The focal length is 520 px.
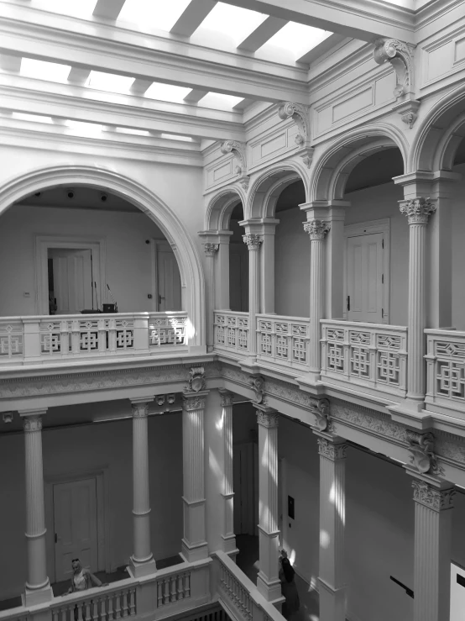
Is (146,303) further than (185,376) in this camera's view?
Yes

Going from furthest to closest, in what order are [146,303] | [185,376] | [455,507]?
[146,303] → [185,376] → [455,507]

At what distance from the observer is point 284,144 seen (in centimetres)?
839

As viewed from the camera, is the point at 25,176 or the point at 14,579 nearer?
the point at 25,176

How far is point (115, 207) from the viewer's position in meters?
12.9

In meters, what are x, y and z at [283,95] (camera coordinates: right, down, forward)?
(0.74, -3.11, 7.48)

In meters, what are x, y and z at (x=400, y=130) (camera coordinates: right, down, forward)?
(1.99, -2.13, 6.11)

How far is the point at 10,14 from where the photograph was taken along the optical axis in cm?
575

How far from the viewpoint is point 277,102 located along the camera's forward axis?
7.59 meters

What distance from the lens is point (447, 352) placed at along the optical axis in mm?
5570

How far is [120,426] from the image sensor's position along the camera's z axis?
1301 cm

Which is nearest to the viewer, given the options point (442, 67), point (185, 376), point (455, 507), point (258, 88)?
point (442, 67)

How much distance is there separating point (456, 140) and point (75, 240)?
9202 millimetres

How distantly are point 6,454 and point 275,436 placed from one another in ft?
21.2

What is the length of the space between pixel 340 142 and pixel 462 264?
319cm

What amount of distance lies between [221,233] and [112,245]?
10.9ft

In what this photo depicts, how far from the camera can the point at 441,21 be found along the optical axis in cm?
553

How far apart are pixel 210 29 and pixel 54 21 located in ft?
6.48

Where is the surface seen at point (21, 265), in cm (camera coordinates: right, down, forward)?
(-489, -103, 1196)

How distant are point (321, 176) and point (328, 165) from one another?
0.61 ft

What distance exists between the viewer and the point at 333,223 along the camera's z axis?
7.74 meters

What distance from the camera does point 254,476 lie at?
15.2 meters

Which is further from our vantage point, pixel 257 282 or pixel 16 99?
pixel 257 282
